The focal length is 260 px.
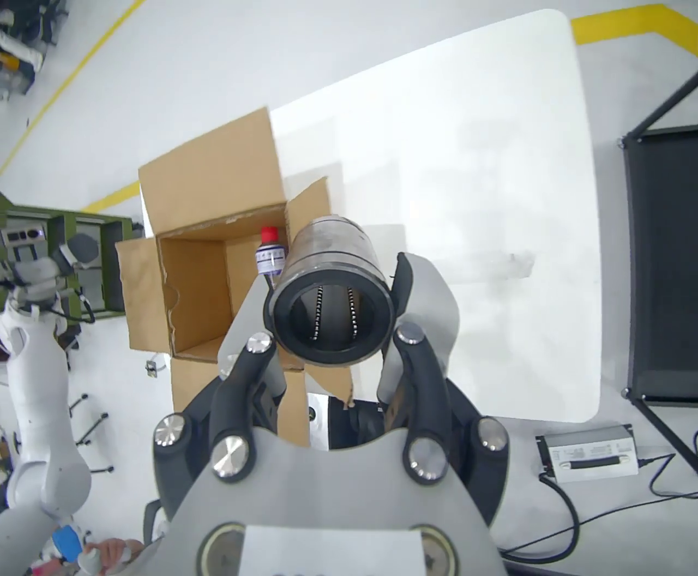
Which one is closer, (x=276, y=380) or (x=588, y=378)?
(x=276, y=380)

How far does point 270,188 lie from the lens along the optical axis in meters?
0.35

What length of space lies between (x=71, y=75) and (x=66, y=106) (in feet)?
1.07

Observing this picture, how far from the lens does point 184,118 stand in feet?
5.18

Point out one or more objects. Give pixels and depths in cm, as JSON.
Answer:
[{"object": "hollow metal cylinder", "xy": [328, 257], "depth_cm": 9.6}]

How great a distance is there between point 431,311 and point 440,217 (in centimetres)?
36.6

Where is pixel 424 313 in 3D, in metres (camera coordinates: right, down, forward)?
(0.029, 0.013, 0.087)

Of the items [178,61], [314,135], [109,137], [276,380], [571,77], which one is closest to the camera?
[276,380]

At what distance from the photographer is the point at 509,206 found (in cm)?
36.6

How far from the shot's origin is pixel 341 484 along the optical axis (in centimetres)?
5.2

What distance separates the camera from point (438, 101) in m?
0.40

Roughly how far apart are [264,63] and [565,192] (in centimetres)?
155.0

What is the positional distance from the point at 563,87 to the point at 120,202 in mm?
2560

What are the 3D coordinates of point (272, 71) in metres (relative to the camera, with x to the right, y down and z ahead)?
(-0.326, -1.048, 1.279)

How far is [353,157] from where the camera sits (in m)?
0.47

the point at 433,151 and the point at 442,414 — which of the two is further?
the point at 433,151

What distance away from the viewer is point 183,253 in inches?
20.36

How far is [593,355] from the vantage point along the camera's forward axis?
0.34 metres
